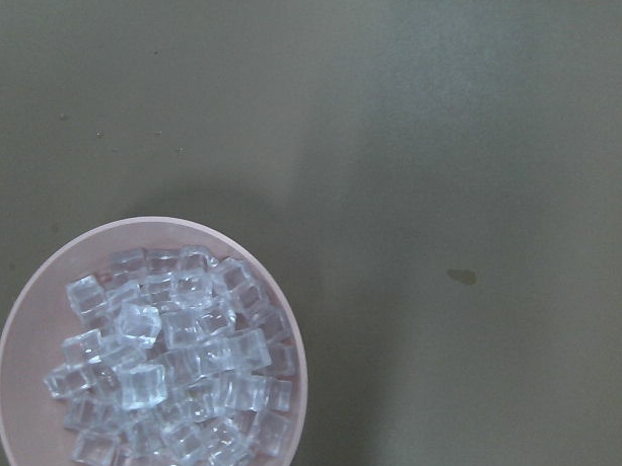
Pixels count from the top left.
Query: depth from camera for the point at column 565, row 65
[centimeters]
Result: Roughly 37.3 centimeters.
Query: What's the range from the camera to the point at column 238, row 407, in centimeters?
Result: About 30.9 centimeters from the camera.
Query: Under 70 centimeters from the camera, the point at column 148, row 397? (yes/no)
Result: yes
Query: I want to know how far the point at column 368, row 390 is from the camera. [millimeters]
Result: 360 millimeters from the camera.
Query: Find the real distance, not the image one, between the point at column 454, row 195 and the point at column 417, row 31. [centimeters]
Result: About 14.2 centimeters, straight-line.
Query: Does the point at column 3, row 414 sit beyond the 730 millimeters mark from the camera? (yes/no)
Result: no
